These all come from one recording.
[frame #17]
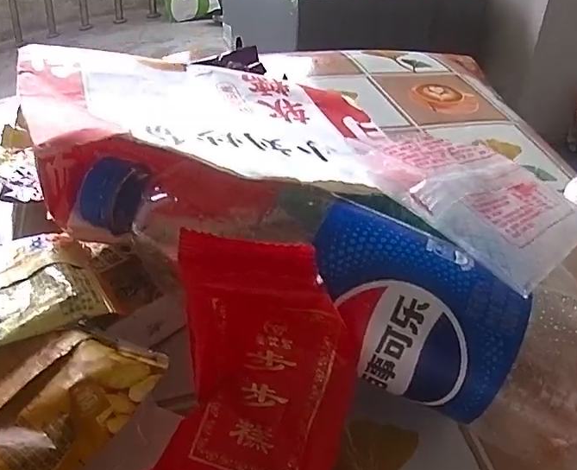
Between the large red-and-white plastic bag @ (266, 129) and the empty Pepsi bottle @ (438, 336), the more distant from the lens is the large red-and-white plastic bag.
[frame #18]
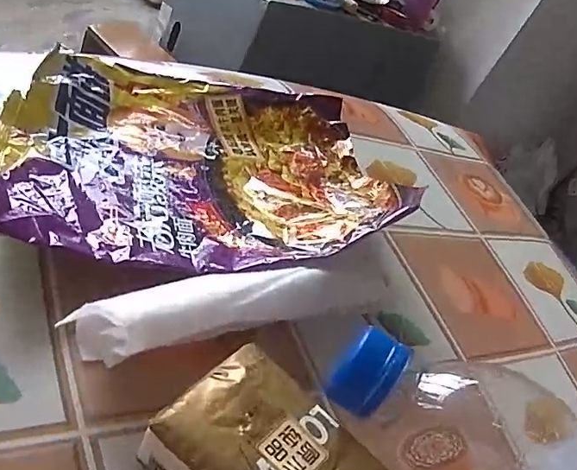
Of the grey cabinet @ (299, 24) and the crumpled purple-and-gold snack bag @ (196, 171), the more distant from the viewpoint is the grey cabinet.
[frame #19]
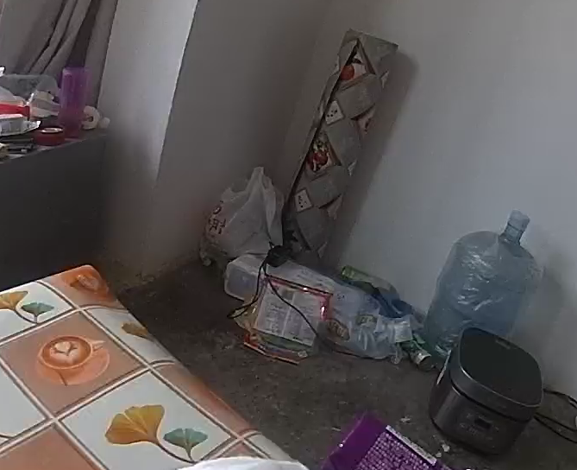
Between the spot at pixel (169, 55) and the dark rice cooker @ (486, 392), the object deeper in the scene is the spot at pixel (169, 55).
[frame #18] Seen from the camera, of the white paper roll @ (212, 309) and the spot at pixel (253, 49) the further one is the spot at pixel (253, 49).
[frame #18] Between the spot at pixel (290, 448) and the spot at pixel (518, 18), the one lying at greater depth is the spot at pixel (518, 18).
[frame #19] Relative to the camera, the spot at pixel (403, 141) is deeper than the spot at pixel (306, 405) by 19 in.
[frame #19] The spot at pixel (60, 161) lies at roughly 44 in from the camera.
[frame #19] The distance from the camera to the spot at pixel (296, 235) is 66 in.
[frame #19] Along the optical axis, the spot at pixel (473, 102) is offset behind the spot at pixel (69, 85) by 14 in.
